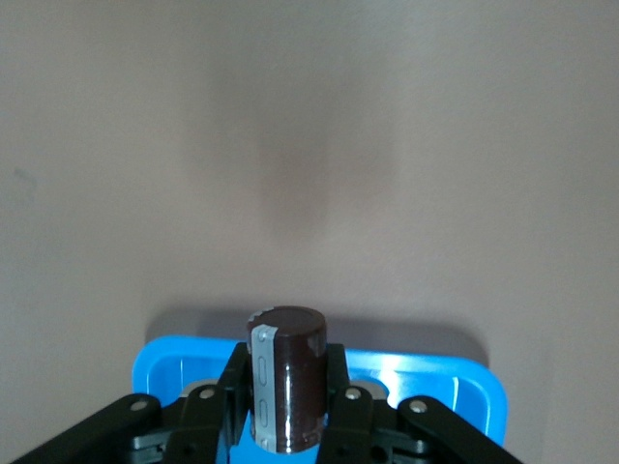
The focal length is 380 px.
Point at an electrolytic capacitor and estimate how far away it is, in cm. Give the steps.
Position in the image: (290, 359)
Edges: (251, 380), (326, 380)
Span in the image = 326 − 251 = 75 px
True span ≈ 2.7 cm
Depth = focal length × true span ÷ span in the image = 380 × 2.7 ÷ 75 = 13.7 cm
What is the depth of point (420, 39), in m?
0.238
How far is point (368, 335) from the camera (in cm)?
27.8
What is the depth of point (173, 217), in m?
0.277
